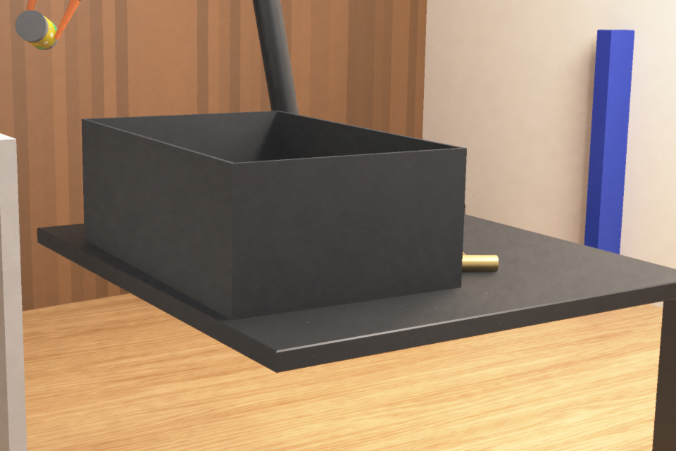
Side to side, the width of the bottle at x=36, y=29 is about 0.2 feet.
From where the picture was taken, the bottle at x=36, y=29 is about 6.9 feet away.
